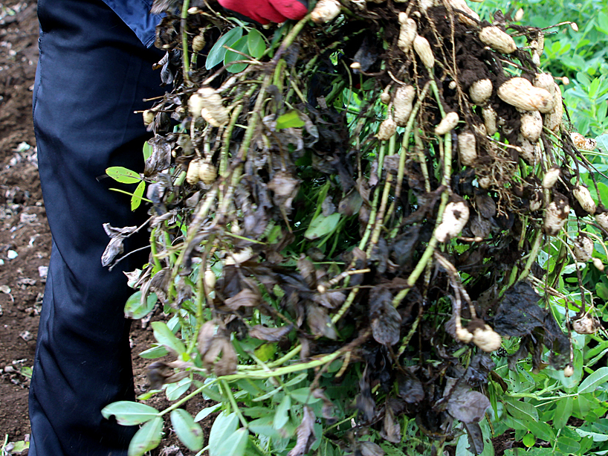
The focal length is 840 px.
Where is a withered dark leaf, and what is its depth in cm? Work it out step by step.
Pixel: (383, 318)
Edge pixels: (377, 288), (391, 345)
Size in pixels = sqrt((391 - 377)**2 + (345 - 288)**2) = 59 px
Actual size ~ 5.3 cm
Distance = focal length * actual size / size in pixels = 840 * 5.3 / 59 = 75.5 cm
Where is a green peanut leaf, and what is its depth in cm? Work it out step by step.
Pixel: (129, 413)
Edge pixels: (100, 410), (157, 414)
Size in pixels = sqrt((157 - 100)**2 + (414 - 410)**2) = 57 px
Actual size ~ 5.4 cm
Distance = focal length * actual size / size in pixels = 840 * 5.4 / 57 = 79.6 cm
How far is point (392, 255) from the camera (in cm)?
79.6
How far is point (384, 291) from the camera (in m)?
0.77
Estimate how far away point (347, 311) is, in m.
0.80
